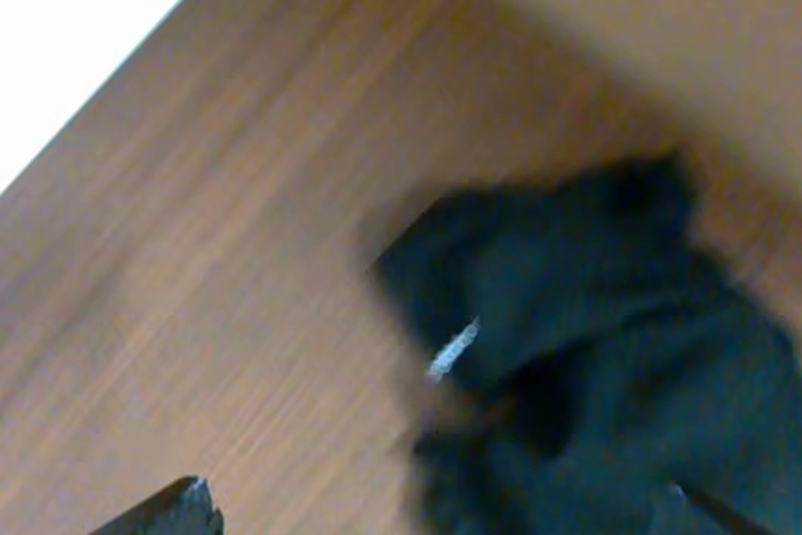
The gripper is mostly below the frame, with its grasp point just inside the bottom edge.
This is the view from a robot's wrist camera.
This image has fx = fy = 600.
left/right shift for the dark garment at (636, 358) ... 93 mm right
remaining stroke from the gripper tips to the dark garment at (636, 358) ... 167 mm
